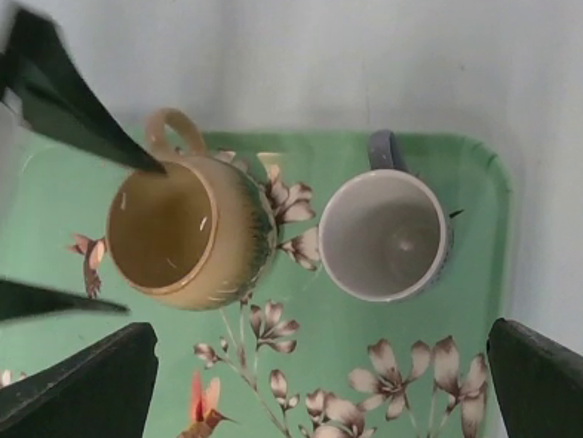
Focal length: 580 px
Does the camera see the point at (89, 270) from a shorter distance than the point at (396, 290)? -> Nope
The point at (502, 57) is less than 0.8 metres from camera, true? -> Yep
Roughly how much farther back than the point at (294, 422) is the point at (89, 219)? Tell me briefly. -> About 0.109 metres further away.
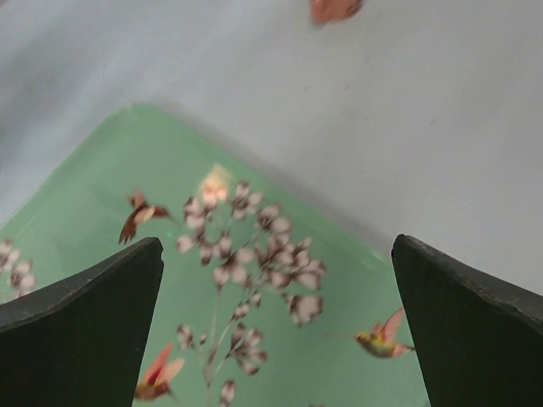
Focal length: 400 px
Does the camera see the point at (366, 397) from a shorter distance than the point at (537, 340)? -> Nope
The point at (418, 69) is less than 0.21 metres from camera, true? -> Nope
